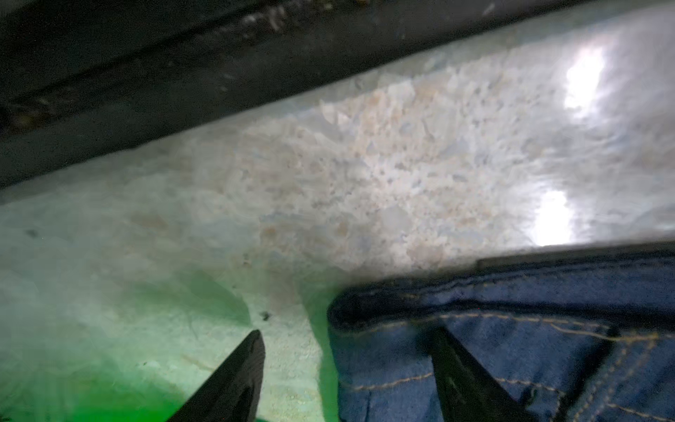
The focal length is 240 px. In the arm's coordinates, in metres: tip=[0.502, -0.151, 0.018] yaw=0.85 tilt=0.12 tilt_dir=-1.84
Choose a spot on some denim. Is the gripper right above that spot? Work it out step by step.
Denim: pixel (568, 331)
Where the gripper would land: (343, 342)
Offset right in the picture: about 0.075 m
Offset up in the picture: about 0.018 m
Picture right, in the arm's axes = (cos(yaw), sin(yaw)) = (cos(0.85), sin(0.85)) = (0.660, 0.751)
Picture up, in the arm's axes = (-sin(yaw), cos(yaw)) = (-0.751, 0.660)
Move = offset right * picture right + offset up * picture up = 0.075 * (0.660, 0.751) + 0.018 * (-0.751, 0.660) = (0.036, 0.068) m
New position = tip + move = (0.502, -0.151) + (0.036, 0.068) = (0.538, -0.083) m
Distance to move = sqrt(0.036^2 + 0.068^2) = 0.077 m
Lined up (within 0.02 m)? 0.077 >= 0.02, so no
